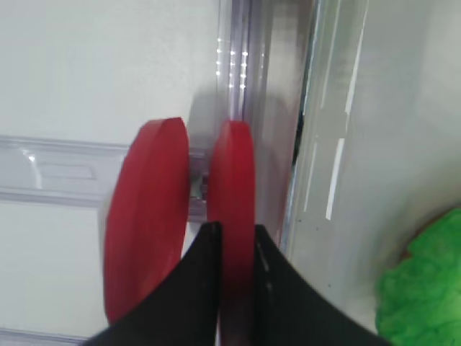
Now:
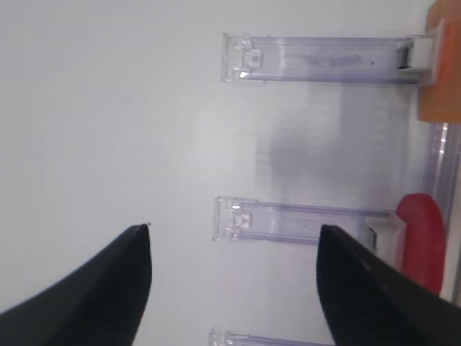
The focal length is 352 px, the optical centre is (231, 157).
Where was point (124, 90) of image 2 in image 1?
out of view
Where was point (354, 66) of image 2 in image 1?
out of view
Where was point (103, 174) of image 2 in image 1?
out of view
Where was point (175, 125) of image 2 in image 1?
out of view
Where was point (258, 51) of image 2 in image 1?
out of view
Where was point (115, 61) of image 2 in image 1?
out of view
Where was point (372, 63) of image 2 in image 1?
out of view
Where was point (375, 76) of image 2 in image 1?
out of view
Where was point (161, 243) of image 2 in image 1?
out of view
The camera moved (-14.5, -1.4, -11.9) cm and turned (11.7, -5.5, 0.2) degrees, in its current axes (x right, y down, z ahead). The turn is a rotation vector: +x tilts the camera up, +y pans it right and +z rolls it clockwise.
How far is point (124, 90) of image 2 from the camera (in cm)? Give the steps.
Match in image 1: out of view, so can't triangulate
Depth ≈ 31.4 cm
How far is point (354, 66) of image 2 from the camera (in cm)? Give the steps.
Match in image 1: out of view, so can't triangulate
Depth ≈ 28.0 cm
